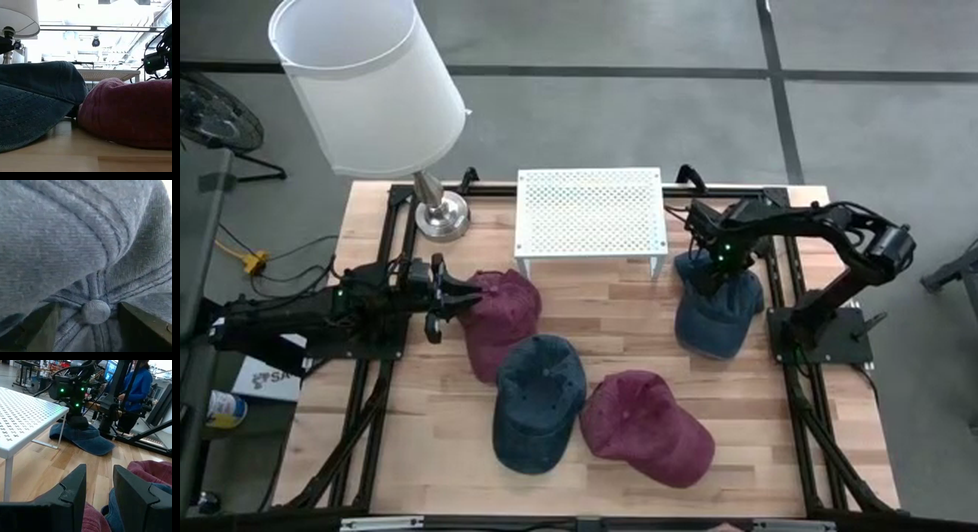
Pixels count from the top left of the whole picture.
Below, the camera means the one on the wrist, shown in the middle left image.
### Width across the top button at (95,311), please.
0.7 in

### Along the viewing direction, how far away is the top button at (95,311)?
4.0 in

### distance from camera to the bunched crown cloth at (75,319)?
4.1 in

### How far apart, point to point, are the top button at (95,311) and the bunched crown cloth at (75,319)?
0.5 in

